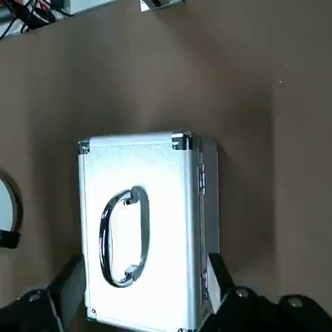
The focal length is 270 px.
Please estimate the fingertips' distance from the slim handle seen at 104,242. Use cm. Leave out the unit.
13.9
